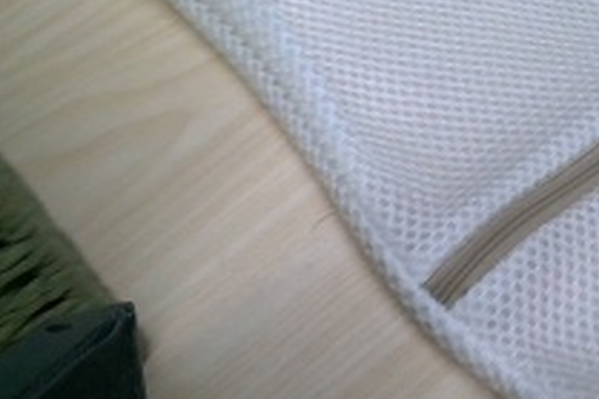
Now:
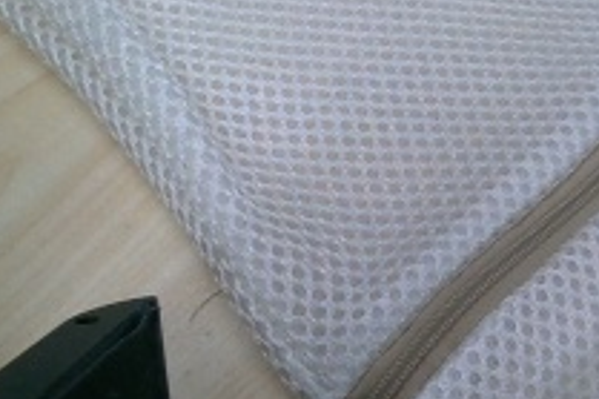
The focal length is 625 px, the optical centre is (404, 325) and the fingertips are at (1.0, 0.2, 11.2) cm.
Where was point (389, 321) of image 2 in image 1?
[459, 232]
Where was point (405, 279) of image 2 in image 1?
[472, 206]
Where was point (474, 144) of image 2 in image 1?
[524, 124]
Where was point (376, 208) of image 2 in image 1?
[452, 161]
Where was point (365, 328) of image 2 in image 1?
[442, 235]
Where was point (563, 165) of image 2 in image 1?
[587, 141]
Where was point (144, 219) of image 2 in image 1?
[282, 159]
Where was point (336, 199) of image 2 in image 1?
[423, 153]
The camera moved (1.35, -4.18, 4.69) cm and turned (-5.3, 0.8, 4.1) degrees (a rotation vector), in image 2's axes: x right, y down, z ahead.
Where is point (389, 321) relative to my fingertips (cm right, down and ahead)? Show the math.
In image 1: (459, 232)
Lens distortion: small
With the camera's turn undone = (459, 232) rotated by (5.3, -0.8, -4.1) degrees = (442, 169)
Shift in y = 169 - 321 = -152 px
Pixels from centre = 169 - 325 = -156 px
Depth = (focal length · move down - pixels from centre · move ahead) / shift = (625 · (-4.18) - (-156) · 4.69) / (-152) = (-2612.5 - (-731.64)) / (-152) = -1880.86 / (-152) = 12.4 cm
Right of the camera = (x - centre x) · depth / focal length = (389 - 404) · 12.4 / 625 = -0.3 cm
Down from the camera = (y - centre y) · depth / focal length = (321 - 325) · 12.4 / 625 = -0.1 cm
Offset = (right, down, depth) - fingertips = (-0.3, -0.1, 12.4) - (1.0, 0.2, 11.2) = (-1.3, -0.3, 1.2) cm
Would the fingertips close on that exact spot? maybe
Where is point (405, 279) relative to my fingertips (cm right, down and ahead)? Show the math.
In image 1: (472, 206)
Lens distortion: small
With the camera's turn undone = (472, 206) rotated by (5.3, -0.8, -4.1) degrees = (454, 141)
Shift in y = 141 - 279 = -138 px
Pixels from centre = 141 - 325 = -184 px
Depth = (focal length · move down - pixels from centre · move ahead) / shift = (625 · (-4.18) - (-184) · 4.69) / (-138) = (-2612.5 - (-862.96)) / (-138) = -1749.54 / (-138) = 12.7 cm
Right of the camera = (x - centre x) · depth / focal length = (405 - 404) · 12.7 / 625 = 0.0 cm
Down from the camera = (y - centre y) · depth / focal length = (279 - 325) · 12.7 / 625 = -0.9 cm
Offset = (right, down, depth) - fingertips = (0.0, -0.9, 12.7) - (1.0, 0.2, 11.2) = (-1.0, -1.1, 1.5) cm
Would the fingertips close on that exact spot? no
